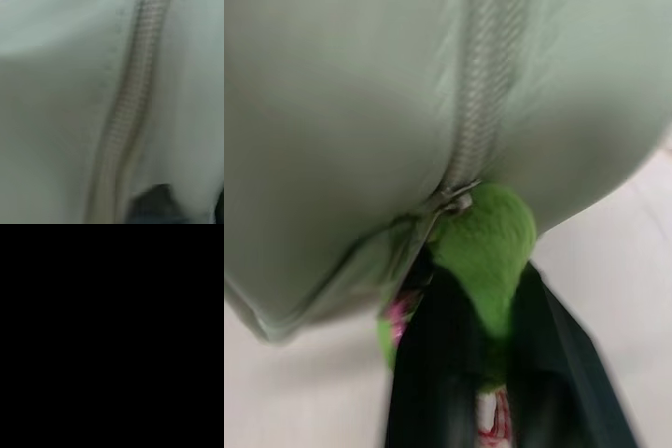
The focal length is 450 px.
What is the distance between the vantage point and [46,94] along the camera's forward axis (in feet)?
0.352

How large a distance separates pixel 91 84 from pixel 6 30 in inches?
1.13

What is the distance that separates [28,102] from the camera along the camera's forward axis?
4.32 inches

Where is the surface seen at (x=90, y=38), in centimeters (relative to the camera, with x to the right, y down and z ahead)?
(-0.4, -1.6, 10.1)

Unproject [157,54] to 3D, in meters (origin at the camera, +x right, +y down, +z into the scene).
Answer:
(0.010, -0.012, 0.096)

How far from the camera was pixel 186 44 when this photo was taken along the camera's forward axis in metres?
0.092

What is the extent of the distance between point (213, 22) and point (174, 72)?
0.49 inches

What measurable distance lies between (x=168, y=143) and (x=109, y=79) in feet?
0.062

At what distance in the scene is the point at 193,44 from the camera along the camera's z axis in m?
0.091

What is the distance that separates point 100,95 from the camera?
102 millimetres

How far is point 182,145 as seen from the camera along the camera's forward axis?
0.299ft

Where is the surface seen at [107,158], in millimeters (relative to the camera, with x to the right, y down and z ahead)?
(-1, 11, 107)

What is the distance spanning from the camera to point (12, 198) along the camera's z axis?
12.1cm

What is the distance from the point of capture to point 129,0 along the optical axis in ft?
0.325

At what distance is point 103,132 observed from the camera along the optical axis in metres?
0.105

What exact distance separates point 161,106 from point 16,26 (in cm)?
4.3
